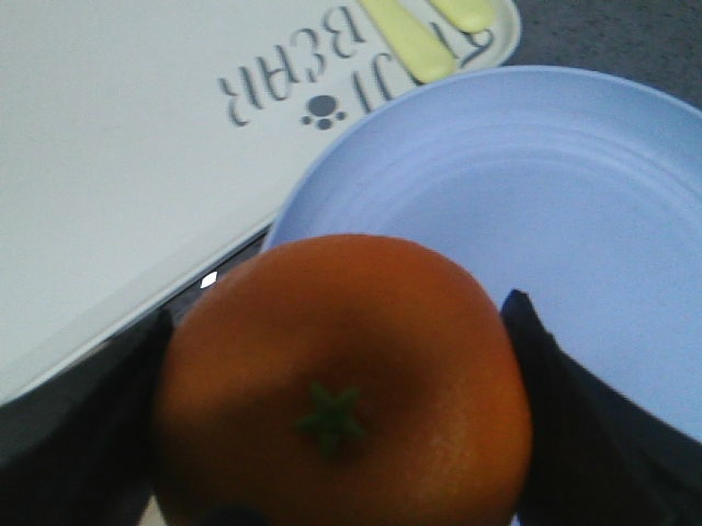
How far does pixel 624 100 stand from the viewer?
0.229 meters

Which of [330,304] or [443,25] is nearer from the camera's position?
[330,304]

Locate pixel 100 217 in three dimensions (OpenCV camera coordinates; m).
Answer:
(-0.111, -0.009, 0.238)

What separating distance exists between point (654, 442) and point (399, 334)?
1.46 inches

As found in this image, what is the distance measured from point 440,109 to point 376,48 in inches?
2.41

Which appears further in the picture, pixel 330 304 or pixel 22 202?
pixel 22 202

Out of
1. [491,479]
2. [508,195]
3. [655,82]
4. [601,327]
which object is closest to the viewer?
[491,479]

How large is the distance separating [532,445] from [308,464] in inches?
1.60

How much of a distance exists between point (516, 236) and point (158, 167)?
16.3 centimetres

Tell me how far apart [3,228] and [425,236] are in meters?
0.184

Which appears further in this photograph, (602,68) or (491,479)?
(602,68)

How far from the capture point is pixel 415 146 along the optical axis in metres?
0.236

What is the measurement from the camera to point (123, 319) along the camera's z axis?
21.5 centimetres

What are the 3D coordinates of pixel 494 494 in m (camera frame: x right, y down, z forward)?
(0.021, 0.038, 0.081)

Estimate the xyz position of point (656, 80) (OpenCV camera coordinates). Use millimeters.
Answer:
(150, -78, 267)

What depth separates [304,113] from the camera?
0.257 meters

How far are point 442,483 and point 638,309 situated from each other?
17.7cm

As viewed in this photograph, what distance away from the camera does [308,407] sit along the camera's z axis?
0.081 m

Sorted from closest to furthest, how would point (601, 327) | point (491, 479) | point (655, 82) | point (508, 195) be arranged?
1. point (491, 479)
2. point (601, 327)
3. point (508, 195)
4. point (655, 82)

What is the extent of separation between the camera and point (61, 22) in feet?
0.919

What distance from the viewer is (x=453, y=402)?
0.269ft

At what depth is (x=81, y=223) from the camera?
0.237m

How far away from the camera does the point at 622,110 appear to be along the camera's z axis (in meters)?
0.231
